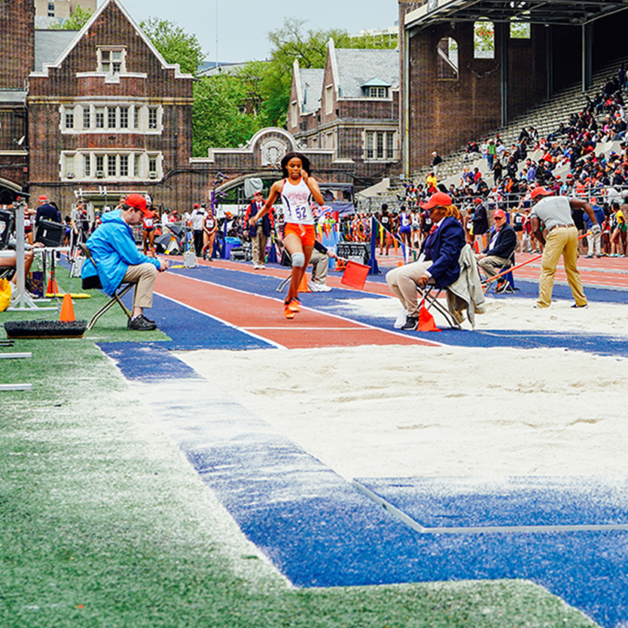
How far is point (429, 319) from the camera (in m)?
12.477
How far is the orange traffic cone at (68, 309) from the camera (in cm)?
1289.8
